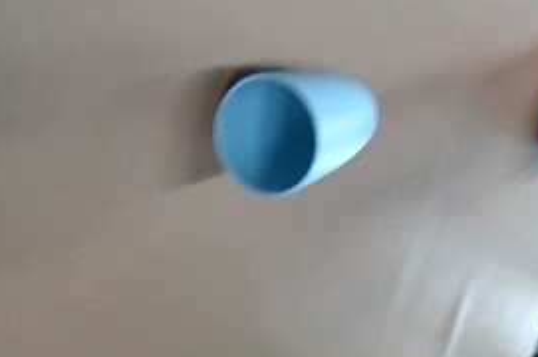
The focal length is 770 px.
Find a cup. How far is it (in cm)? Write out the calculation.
Pixel: (284, 127)
Edges: (295, 72), (295, 191)
Span in the image = 191 − 72 = 119 px
Real span ≈ 7.3 cm
Depth = focal length × real span ÷ span in the image = 770 × 7.3 ÷ 119 = 47.2 cm
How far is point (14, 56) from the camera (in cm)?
36.7
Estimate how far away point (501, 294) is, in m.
1.200
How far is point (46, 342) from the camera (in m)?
0.471
